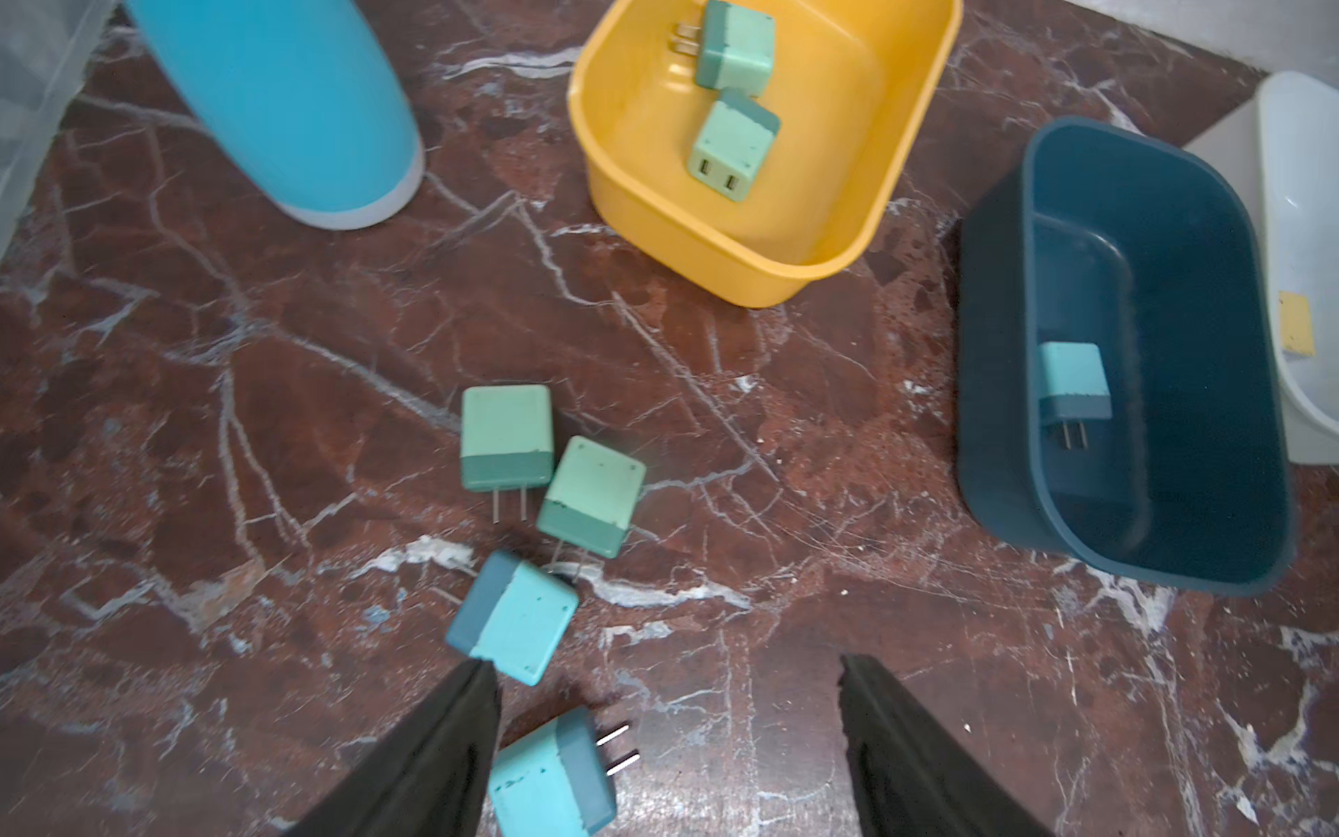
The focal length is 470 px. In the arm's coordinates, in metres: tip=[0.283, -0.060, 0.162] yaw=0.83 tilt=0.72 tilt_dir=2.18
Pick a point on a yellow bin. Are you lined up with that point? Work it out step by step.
Yellow bin: at (862, 54)
Where the gripper would land if lowered vertically: (610, 593)
Error right in the image ≈ 0.167 m
Error up in the image ≈ 0.338 m
Image right, in the arm's axes = (cos(yaw), sin(yaw)) = (cos(0.83), sin(0.83)) = (0.675, 0.738)
Image up, in the arm's axes = (-sin(yaw), cos(yaw)) = (-0.738, 0.675)
Move = error right * image right + error up * image up = 0.167 * (0.675, 0.738) + 0.338 * (-0.738, 0.675) = (-0.137, 0.351) m
Goal = tip + move = (0.283, -0.060) + (-0.137, 0.351) = (0.146, 0.291) m
Distance to move = sqrt((-0.137)^2 + 0.351^2) = 0.377 m
Lined up (within 0.02 m)? 0.377 >= 0.02, so no
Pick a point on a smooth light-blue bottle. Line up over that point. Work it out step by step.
Smooth light-blue bottle: at (281, 74)
Where the gripper would land if lowered vertically: (610, 593)
Error right in the image ≈ -0.136 m
Error up in the image ≈ 0.187 m
Image right, in the arm's axes = (cos(yaw), sin(yaw)) = (cos(0.83), sin(0.83)) = (0.675, 0.738)
Image up, in the arm's axes = (-sin(yaw), cos(yaw)) = (-0.738, 0.675)
Move = error right * image right + error up * image up = -0.136 * (0.675, 0.738) + 0.187 * (-0.738, 0.675) = (-0.230, 0.026) m
Goal = tip + move = (0.283, -0.060) + (-0.230, 0.026) = (0.053, -0.034) m
Distance to move = sqrt((-0.230)^2 + 0.026^2) = 0.231 m
Lined up already (within 0.02 m)? 0.231 >= 0.02, so no
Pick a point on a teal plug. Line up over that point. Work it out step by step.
Teal plug: at (736, 134)
Where the gripper would land if lowered vertically: (610, 593)
Error right in the image ≈ 0.063 m
Error up in the image ≈ 0.239 m
Image right, in the arm's axes = (cos(yaw), sin(yaw)) = (cos(0.83), sin(0.83)) = (0.675, 0.738)
Image up, in the arm's axes = (-sin(yaw), cos(yaw)) = (-0.738, 0.675)
Move = error right * image right + error up * image up = 0.063 * (0.675, 0.738) + 0.239 * (-0.738, 0.675) = (-0.134, 0.208) m
Goal = tip + move = (0.283, -0.060) + (-0.134, 0.208) = (0.149, 0.148) m
Distance to move = sqrt((-0.134)^2 + 0.208^2) = 0.247 m
Lined up already (within 0.02 m)? 0.247 >= 0.02, so no
